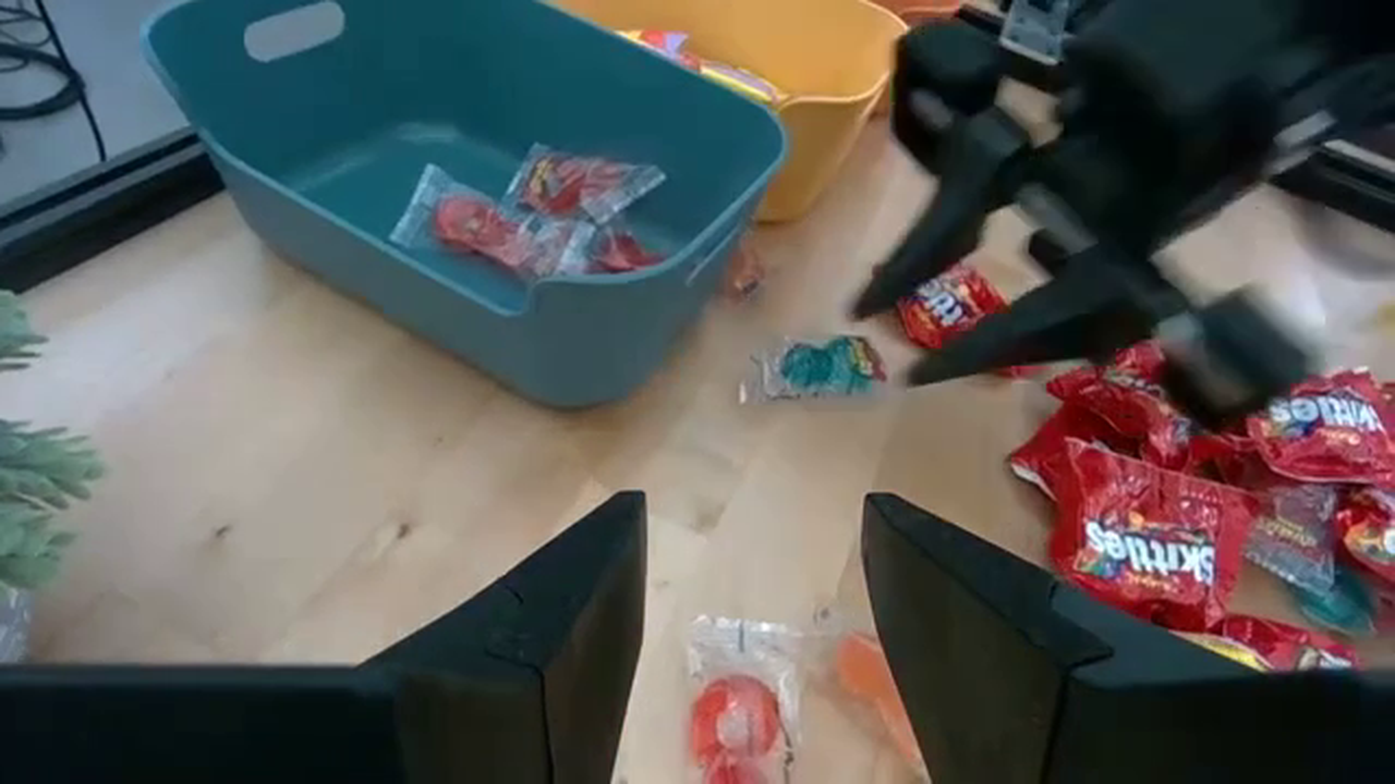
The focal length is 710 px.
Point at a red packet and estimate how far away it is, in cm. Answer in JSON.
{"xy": [1149, 534], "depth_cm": 26.2}
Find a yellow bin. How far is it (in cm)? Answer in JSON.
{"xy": [811, 44], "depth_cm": 41.6}
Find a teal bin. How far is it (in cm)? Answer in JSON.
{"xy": [336, 94], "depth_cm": 31.1}
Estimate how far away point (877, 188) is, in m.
0.423
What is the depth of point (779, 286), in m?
0.341
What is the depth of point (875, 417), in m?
0.298
